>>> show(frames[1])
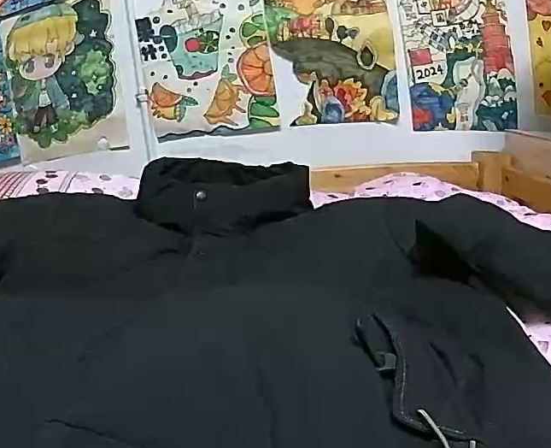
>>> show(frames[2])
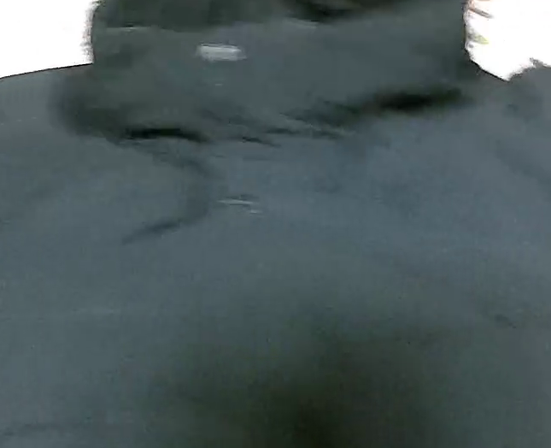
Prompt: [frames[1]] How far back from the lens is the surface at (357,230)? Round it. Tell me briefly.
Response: Depth: 60 cm.

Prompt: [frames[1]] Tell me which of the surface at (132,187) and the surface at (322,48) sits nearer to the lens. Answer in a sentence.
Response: That would be the surface at (132,187).

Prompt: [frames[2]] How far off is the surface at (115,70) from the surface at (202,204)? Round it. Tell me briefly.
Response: approx 11 cm

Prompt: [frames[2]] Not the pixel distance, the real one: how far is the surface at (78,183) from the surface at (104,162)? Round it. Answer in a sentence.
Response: The distance is about 2 cm.

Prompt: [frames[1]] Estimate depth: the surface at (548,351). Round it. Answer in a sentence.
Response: It's about 30 cm away.

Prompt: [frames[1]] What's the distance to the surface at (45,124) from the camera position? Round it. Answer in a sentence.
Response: I'd estimate 109 cm.

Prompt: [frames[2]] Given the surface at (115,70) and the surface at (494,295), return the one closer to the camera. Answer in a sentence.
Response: The surface at (494,295) is closer to the camera.

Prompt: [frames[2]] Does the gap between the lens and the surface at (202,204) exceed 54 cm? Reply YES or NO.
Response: NO

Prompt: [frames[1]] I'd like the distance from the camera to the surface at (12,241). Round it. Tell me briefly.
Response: 56 cm from the camera.

